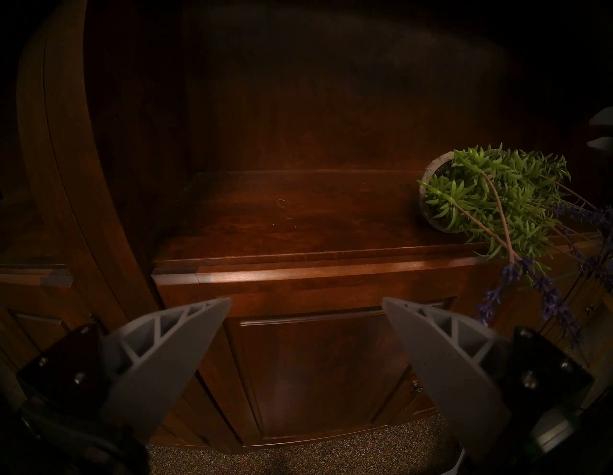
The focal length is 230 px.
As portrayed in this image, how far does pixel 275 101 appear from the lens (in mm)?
397

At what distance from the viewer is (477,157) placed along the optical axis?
0.195 m

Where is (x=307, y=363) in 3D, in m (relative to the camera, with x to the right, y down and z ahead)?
(0.003, 0.179, 0.323)

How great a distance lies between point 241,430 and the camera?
45.7 cm

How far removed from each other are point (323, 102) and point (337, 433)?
32.08 inches

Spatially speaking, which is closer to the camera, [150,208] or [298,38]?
[150,208]

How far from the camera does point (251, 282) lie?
0.723ft

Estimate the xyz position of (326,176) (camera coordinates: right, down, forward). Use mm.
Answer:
(40, -119, 444)

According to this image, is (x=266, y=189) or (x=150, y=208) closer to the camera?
(x=150, y=208)

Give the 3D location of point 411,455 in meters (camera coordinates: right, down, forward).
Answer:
(0.343, 0.701, 0.609)

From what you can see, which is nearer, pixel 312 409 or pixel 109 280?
pixel 109 280

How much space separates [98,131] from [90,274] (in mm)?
134

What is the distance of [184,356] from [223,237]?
188 mm

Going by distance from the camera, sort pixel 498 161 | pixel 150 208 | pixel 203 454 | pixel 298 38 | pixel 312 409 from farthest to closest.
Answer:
pixel 203 454, pixel 312 409, pixel 298 38, pixel 150 208, pixel 498 161

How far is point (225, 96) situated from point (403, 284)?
1.341ft

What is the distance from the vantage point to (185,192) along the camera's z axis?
0.360 m

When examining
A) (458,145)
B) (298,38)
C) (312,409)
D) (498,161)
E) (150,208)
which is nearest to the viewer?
(498,161)

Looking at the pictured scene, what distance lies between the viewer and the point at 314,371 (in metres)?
0.341

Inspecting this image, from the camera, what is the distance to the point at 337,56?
1.206ft

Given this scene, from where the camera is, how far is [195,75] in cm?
35.2

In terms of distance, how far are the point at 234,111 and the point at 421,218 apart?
36.0 centimetres

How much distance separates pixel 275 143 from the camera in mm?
438

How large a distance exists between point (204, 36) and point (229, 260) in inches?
14.75
